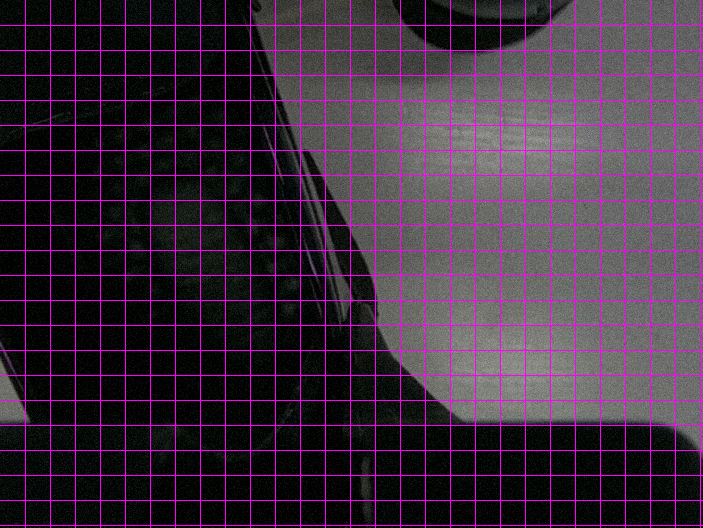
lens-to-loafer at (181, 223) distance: 16 centimetres.
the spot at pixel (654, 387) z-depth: 32 centimetres.
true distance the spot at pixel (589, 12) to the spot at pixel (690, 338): 18 centimetres.
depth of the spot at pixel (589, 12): 29 centimetres.
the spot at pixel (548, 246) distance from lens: 31 centimetres.
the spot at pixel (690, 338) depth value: 32 centimetres.
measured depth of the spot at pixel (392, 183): 30 centimetres.
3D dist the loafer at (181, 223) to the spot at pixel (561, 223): 21 centimetres.
